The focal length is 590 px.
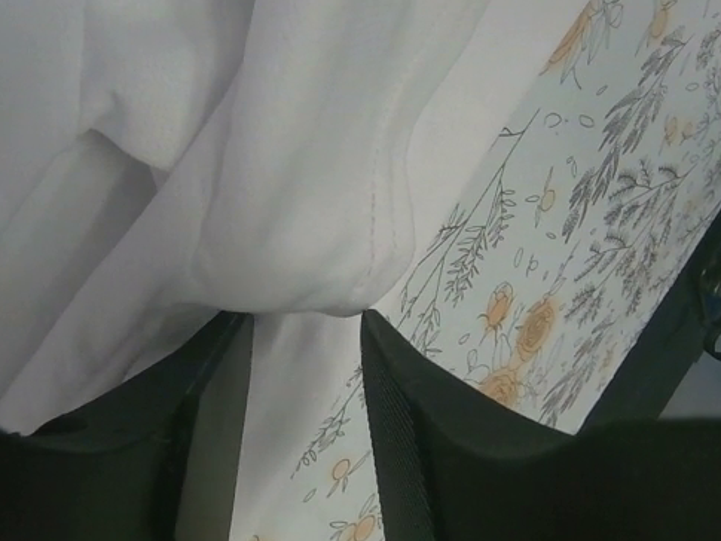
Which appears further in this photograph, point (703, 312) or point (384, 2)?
point (703, 312)

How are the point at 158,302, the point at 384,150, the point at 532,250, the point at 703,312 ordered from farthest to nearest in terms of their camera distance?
the point at 703,312, the point at 532,250, the point at 384,150, the point at 158,302

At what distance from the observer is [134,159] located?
0.121 metres

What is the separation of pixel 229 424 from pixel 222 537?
0.021 metres

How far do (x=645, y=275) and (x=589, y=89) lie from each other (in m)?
0.148

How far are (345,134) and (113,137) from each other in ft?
0.163

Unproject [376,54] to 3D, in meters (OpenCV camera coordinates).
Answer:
(0.004, -0.050, 0.133)

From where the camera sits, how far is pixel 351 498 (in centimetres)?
22.5

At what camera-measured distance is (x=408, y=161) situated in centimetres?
16.6

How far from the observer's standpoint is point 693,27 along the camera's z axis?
0.270 meters

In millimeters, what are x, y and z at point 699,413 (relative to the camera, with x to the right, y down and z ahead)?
(292, 124, 533)

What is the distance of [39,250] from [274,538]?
13.6 centimetres

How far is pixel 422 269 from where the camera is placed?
203mm

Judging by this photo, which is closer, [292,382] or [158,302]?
[158,302]

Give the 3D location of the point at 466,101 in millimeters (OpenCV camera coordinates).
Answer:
(32, -51, 178)

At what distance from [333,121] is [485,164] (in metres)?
0.094

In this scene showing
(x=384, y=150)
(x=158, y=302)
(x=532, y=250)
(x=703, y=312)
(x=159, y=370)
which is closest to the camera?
(x=159, y=370)

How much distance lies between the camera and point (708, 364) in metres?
0.497

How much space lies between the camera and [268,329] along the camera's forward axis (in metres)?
0.161

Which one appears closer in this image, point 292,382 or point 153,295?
point 153,295

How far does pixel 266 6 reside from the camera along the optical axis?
102mm

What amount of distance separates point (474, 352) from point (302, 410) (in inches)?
3.48

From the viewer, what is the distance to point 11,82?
0.324 ft
